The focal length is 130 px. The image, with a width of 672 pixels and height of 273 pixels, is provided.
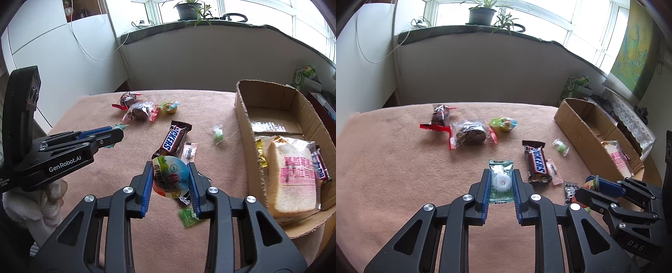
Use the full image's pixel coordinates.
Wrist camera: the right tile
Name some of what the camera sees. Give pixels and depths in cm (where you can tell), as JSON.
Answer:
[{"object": "black sachet", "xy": [570, 189], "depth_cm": 17.5}, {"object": "yellow jelly cup", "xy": [504, 124], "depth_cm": 22.8}, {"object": "green mint packet", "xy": [501, 184], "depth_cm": 11.3}, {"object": "pink sachet", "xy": [553, 171], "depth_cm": 19.6}, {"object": "clear-wrapped green candy", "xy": [561, 148]}, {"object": "pink tablecloth", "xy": [398, 178], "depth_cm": 13.9}]

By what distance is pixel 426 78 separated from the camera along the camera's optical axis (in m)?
0.551

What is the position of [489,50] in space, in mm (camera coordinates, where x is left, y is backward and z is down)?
(59, -536, -452)

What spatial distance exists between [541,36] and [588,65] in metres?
0.798

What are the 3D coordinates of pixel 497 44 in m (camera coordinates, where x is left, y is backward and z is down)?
(0.020, -0.523, -0.476)

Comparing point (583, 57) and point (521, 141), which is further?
point (583, 57)

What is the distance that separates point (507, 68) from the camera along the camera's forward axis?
0.640 metres

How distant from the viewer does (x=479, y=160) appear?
192mm

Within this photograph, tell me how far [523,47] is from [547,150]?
60.9 centimetres

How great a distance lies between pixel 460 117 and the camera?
0.813ft

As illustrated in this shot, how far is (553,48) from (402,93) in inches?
36.51

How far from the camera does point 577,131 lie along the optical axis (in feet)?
0.767

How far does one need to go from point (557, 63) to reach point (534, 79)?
199mm

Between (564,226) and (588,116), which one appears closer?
(564,226)

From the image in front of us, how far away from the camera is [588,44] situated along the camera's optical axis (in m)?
1.176

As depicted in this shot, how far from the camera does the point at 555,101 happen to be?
91.3cm

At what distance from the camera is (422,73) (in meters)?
0.523

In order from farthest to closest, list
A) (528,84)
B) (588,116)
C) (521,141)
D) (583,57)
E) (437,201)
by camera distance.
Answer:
(583,57), (528,84), (588,116), (521,141), (437,201)
